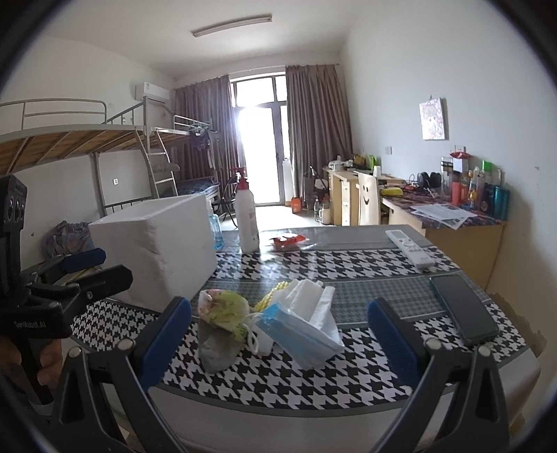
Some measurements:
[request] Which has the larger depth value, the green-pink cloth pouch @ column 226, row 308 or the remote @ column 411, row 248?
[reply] the remote
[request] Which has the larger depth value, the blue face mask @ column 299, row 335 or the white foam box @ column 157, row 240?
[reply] the white foam box
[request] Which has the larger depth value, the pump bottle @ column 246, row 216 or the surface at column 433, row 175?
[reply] the surface at column 433, row 175
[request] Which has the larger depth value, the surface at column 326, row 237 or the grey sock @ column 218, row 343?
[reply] the surface at column 326, row 237
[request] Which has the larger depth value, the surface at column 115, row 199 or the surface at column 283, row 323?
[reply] the surface at column 115, row 199
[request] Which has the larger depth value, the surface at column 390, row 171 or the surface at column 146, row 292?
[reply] the surface at column 390, row 171
